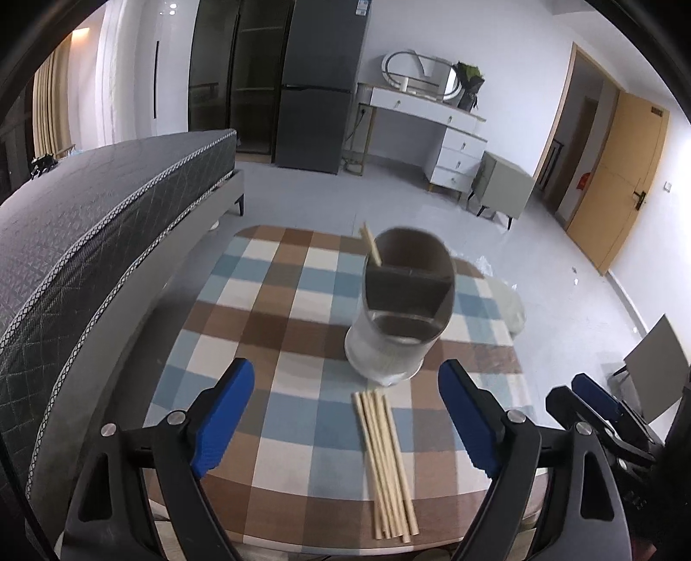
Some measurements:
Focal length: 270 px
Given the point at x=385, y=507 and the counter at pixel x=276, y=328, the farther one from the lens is the counter at pixel x=276, y=328.
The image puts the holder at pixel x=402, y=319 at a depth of 29.4cm.
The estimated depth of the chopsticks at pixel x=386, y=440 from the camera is 29.2cm.
